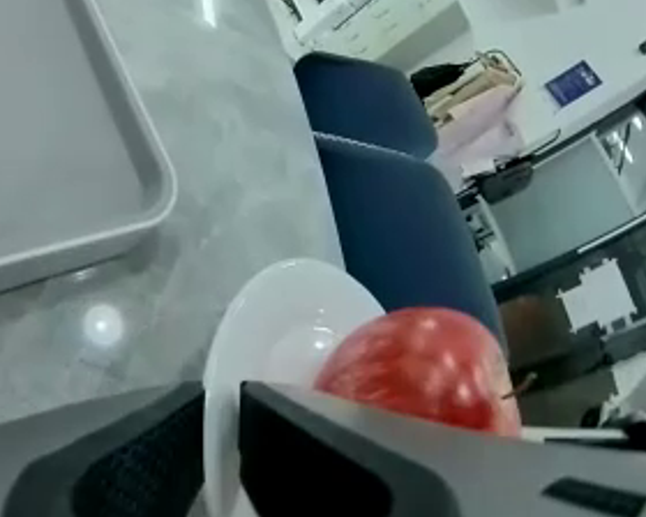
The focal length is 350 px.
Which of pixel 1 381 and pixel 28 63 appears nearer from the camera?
pixel 1 381

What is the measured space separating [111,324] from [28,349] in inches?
1.45

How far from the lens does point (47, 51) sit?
120 millimetres

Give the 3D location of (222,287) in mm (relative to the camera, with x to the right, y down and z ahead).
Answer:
(-56, 17, 192)

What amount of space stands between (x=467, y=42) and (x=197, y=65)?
160.77 inches

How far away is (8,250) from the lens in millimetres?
92

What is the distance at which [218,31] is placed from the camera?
30.9 centimetres

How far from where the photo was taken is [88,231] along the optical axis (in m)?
0.121

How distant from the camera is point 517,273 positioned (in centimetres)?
315.9

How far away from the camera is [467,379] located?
0.125 metres

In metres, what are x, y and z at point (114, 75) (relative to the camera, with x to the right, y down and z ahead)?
(-0.099, -0.091, 0.135)

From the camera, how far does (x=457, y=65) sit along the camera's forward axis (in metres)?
2.924

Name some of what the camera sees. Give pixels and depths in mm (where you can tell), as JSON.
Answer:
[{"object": "white plate", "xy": [264, 319]}, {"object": "red apple", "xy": [421, 368], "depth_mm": 124}]

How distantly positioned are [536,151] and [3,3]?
3478 millimetres

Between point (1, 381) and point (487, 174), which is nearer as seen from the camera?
point (1, 381)

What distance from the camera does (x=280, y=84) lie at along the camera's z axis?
1.232ft

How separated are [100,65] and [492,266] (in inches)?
141.77

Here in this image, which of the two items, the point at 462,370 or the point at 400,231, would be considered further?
the point at 400,231
